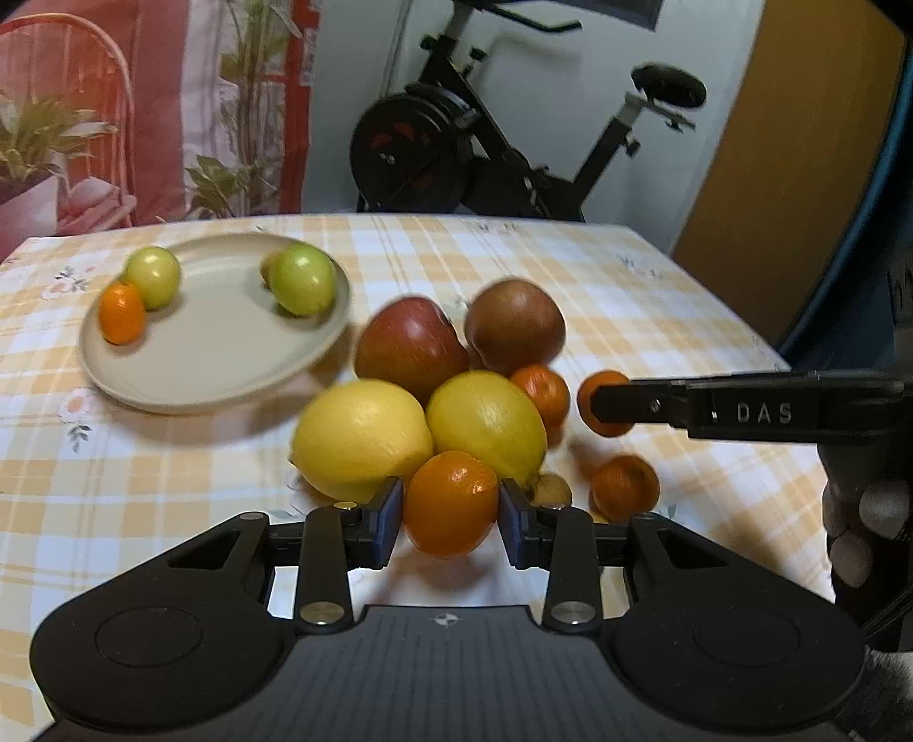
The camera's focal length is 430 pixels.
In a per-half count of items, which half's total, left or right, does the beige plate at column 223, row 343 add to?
Left
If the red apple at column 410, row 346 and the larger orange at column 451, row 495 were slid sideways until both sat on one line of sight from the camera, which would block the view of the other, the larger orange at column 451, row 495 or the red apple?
The larger orange
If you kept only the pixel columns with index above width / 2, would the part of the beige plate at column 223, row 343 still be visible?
No
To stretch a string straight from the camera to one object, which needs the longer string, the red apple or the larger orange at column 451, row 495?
The red apple
